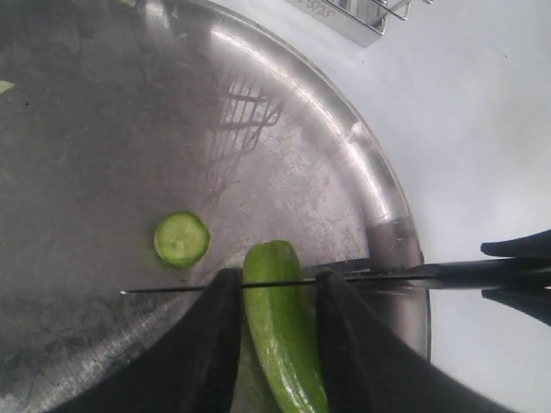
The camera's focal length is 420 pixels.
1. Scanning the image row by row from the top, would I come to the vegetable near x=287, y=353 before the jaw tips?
No
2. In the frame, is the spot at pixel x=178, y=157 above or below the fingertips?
Above
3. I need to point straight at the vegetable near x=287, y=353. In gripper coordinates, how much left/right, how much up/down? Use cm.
Right by 0.3 centimetres / down by 2.7 centimetres
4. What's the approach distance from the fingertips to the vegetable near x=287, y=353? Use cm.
About 0.9 centimetres
